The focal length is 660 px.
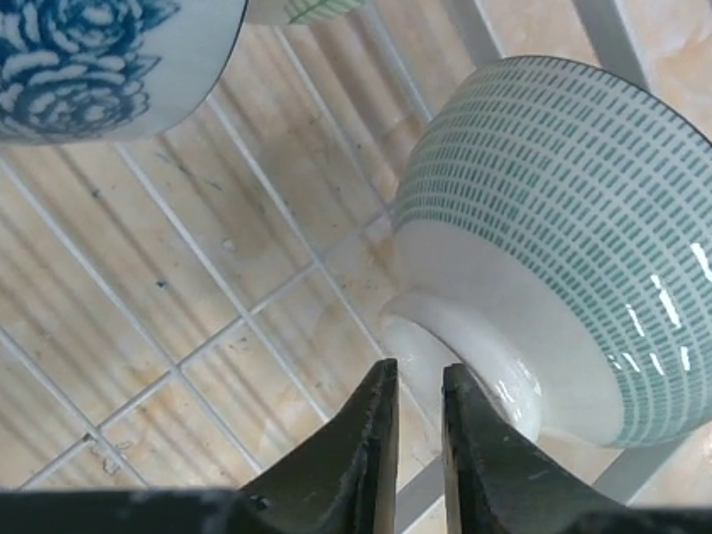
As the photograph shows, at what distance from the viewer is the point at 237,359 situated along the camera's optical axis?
9.62 inches

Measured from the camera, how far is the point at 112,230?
224 millimetres

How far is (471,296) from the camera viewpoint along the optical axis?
14.3cm

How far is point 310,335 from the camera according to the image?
0.830 feet

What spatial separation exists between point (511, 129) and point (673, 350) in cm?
5.6

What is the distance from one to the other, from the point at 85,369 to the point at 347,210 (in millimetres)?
106

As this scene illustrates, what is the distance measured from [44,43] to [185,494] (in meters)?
0.087

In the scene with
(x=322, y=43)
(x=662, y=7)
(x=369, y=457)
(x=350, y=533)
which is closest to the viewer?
(x=350, y=533)

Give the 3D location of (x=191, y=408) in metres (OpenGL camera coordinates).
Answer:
(-0.058, -0.051, -0.240)

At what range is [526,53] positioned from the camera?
27.2cm

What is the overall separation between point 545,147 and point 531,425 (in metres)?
0.059

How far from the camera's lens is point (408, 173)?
16.8cm

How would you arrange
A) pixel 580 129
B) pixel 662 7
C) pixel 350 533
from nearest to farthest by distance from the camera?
pixel 350 533, pixel 580 129, pixel 662 7

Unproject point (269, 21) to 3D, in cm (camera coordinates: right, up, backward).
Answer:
(-2.1, 6.0, -16.7)

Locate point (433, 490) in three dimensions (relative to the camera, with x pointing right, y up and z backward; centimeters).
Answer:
(2.6, -7.6, -21.9)

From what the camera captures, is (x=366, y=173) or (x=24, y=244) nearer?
(x=24, y=244)

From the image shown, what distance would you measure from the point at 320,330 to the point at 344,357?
0.049 ft

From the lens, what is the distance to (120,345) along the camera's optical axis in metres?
0.229

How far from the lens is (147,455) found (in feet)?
0.777

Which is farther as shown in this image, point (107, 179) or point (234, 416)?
point (234, 416)

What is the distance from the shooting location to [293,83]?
0.240m

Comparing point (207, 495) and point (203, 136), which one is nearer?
point (207, 495)

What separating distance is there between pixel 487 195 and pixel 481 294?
0.070 ft
